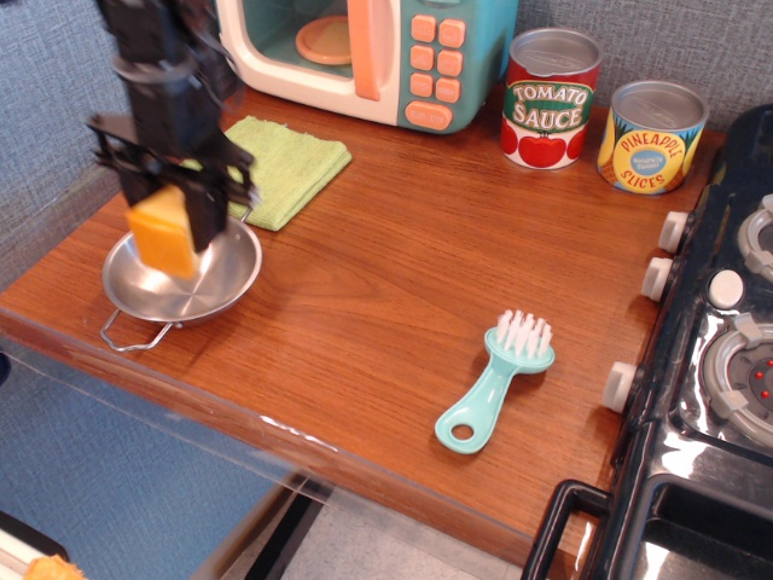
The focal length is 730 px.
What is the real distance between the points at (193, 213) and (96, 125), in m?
0.07
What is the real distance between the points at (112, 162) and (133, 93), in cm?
6.1
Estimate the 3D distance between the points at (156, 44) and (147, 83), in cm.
1.9
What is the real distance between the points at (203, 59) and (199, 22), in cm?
2.4
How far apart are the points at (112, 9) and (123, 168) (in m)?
0.09
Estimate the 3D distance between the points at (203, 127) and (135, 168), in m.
0.04
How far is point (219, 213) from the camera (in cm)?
43.7
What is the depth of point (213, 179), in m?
0.40
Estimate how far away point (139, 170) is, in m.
0.41
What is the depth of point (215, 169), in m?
0.40
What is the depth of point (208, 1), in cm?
37.6
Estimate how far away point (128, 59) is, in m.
0.36
